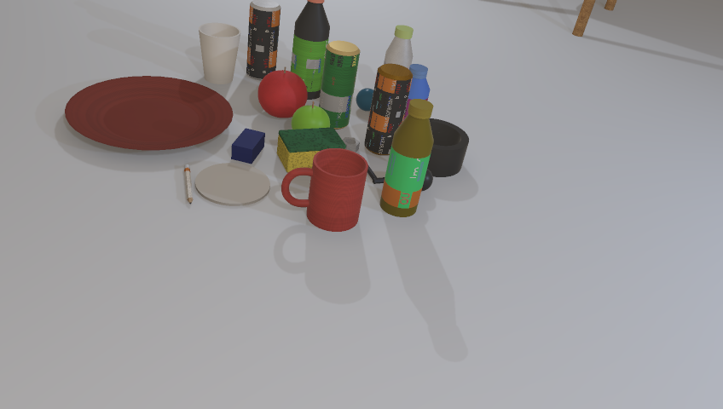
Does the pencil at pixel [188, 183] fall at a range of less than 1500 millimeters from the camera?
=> Yes.
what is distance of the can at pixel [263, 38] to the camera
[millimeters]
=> About 1071 millimeters.
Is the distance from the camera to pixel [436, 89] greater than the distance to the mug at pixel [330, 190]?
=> Yes.
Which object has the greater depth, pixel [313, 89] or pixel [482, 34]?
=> Pixel [482, 34].
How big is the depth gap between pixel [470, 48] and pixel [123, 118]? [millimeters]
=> About 508 millimeters.
